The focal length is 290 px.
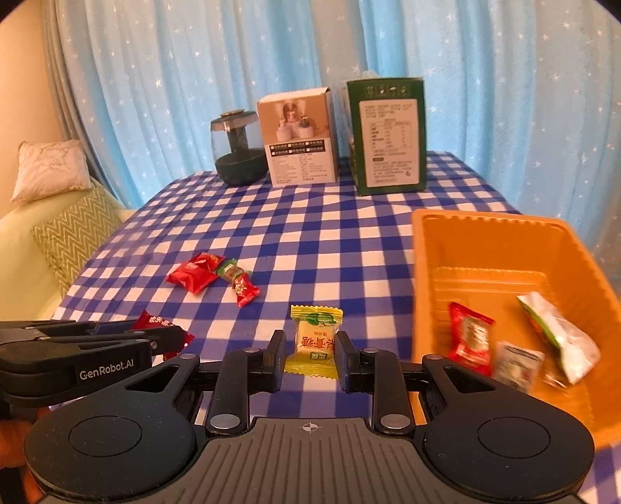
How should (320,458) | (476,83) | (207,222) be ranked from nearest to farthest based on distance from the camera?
(320,458) < (207,222) < (476,83)

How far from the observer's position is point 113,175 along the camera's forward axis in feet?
3.864

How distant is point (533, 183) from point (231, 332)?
858mm

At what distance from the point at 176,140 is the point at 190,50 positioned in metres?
0.356

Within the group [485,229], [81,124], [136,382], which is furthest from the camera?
[81,124]

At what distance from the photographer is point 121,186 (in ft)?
3.996

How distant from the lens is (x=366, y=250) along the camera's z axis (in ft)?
1.224

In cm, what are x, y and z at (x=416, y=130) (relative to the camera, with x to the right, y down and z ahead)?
(17.5, -22.5, 41.4)

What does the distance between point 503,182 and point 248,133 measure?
0.705 m

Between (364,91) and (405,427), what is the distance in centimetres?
45.2

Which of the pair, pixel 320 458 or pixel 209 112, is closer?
pixel 320 458

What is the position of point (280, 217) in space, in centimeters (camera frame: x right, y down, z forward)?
(-4.7, -8.3, 46.9)

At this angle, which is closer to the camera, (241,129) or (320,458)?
(320,458)

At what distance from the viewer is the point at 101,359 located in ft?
0.324

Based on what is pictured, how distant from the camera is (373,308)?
0.972ft

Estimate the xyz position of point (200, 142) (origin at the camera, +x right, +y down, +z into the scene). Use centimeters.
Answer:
(-39.9, -46.5, 94.4)

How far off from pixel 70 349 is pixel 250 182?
0.579 meters

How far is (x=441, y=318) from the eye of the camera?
10.34 inches

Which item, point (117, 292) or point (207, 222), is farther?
point (207, 222)

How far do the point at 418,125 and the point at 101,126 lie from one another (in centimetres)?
137.9

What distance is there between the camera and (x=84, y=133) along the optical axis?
1.024 m

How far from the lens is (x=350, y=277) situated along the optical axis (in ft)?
1.113

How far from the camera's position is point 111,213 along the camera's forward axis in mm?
1094
